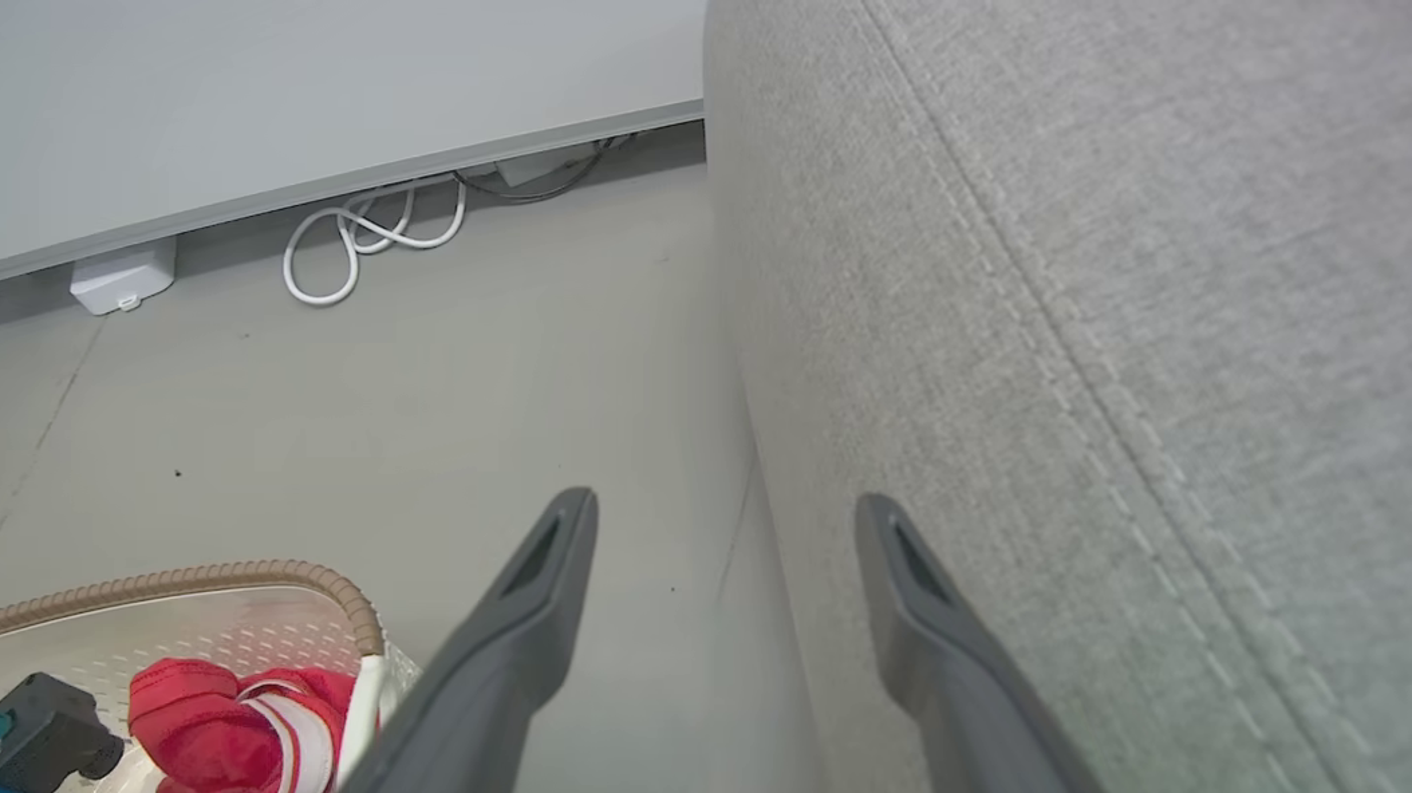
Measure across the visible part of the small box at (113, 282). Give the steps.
Real size: about 10.0 cm
Edges: (72, 293), (172, 268)
Apparent size = sqrt((172 - 72)^2 + (293 - 268)^2) = 103 px
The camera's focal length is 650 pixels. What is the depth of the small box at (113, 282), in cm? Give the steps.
Depth = focal length * real size / apparent size = 650 * 10.0 / 103 = 63.1 cm
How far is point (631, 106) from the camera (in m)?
0.639
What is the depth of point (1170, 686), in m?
0.087
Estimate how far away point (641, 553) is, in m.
0.466
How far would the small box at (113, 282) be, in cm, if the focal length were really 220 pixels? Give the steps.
Depth = focal length * real size / apparent size = 220 * 10.0 / 103 = 21.4 cm
